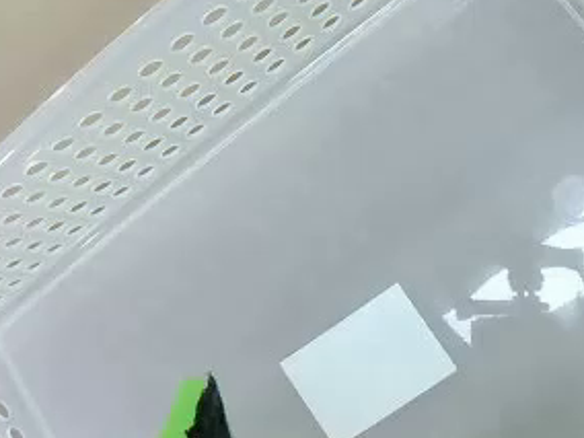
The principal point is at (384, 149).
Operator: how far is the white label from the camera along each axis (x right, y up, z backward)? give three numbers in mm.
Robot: [-5, -74, -255]
